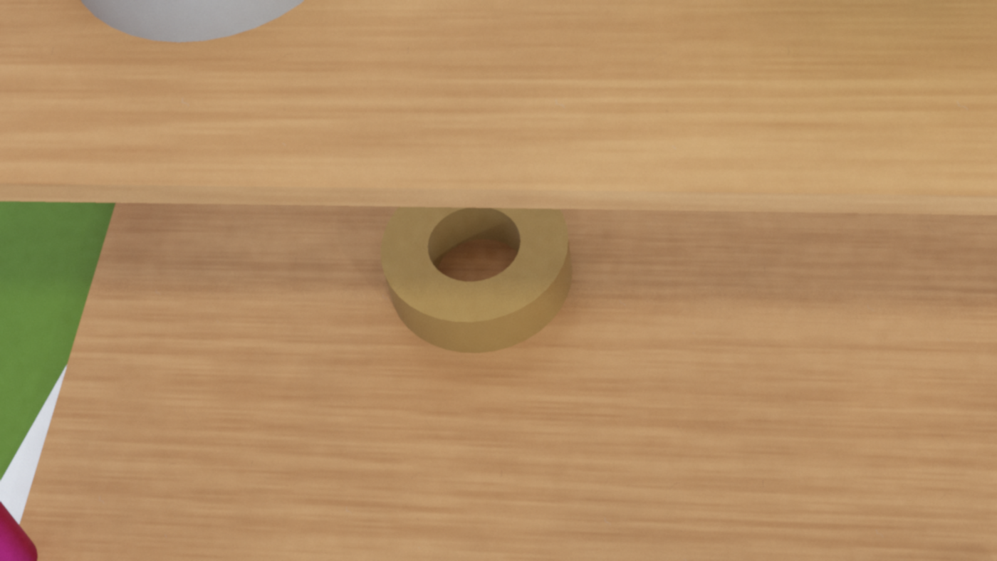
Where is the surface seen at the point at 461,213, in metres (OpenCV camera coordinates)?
(-0.013, -0.023, 0.556)

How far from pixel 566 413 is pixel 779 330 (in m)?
0.077

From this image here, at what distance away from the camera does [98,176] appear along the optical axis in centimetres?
34.2

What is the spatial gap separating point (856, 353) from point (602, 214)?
104 millimetres

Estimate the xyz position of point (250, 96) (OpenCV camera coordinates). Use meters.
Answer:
(-0.055, -0.041, 0.351)

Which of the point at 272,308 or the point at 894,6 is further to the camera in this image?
the point at 272,308

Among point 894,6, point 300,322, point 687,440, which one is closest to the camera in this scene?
point 894,6

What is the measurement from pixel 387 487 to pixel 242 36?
19.7 centimetres

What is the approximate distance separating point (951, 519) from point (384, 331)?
0.646 ft

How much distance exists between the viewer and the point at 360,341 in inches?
21.62

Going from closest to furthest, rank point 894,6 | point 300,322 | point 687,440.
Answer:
point 894,6 < point 687,440 < point 300,322

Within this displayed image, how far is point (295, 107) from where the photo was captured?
13.68 inches

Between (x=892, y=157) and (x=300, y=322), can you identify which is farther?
(x=300, y=322)

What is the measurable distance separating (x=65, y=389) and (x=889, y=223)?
29.2cm

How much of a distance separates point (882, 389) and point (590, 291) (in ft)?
0.341

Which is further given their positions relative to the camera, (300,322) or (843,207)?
(300,322)

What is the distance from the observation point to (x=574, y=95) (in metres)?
0.341

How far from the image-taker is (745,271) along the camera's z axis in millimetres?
549

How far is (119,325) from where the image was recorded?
0.564 meters

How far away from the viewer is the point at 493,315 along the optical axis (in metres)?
0.526

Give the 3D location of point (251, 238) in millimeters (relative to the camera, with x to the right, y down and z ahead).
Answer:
(-90, -15, 581)

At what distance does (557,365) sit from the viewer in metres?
0.535

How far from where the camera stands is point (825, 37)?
0.343 m
